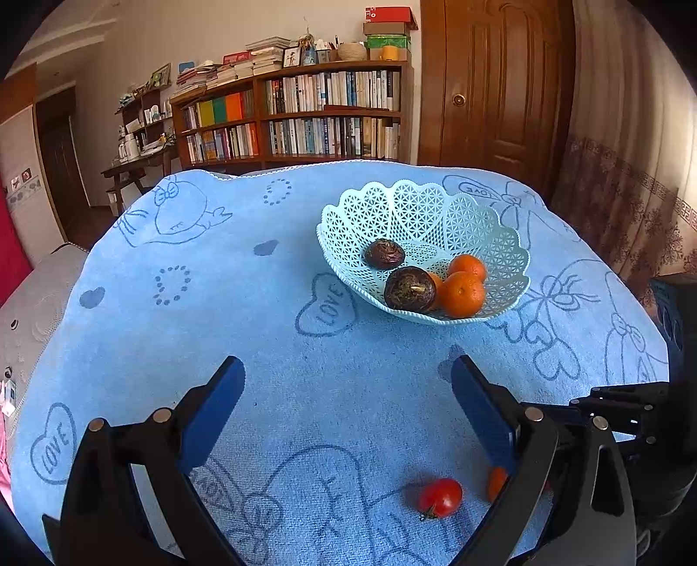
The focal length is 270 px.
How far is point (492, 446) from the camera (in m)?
0.068
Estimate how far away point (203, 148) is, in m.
1.540
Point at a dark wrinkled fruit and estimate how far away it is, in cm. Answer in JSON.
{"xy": [410, 288], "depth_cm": 19.8}
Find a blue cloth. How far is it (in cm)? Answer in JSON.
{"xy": [347, 415], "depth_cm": 17.3}
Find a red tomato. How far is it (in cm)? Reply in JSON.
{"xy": [441, 498], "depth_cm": 10.8}
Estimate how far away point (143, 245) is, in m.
0.281
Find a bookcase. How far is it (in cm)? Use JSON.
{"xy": [289, 119], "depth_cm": 127.0}
